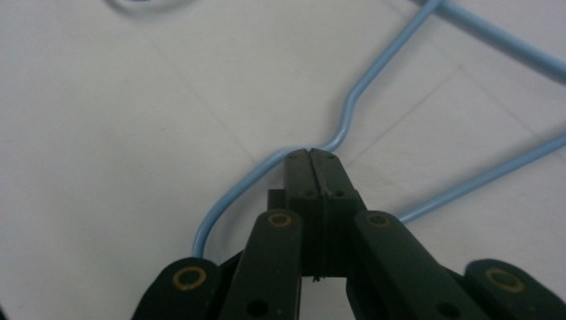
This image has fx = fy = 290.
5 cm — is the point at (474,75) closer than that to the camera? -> No.
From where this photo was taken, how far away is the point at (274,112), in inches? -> About 4.8 in.
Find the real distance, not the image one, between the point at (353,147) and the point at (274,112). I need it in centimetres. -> About 3.5 cm.
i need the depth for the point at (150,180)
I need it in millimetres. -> About 118 mm.
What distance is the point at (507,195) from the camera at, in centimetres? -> About 11.2 cm.
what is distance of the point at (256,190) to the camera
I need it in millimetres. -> About 116 mm.
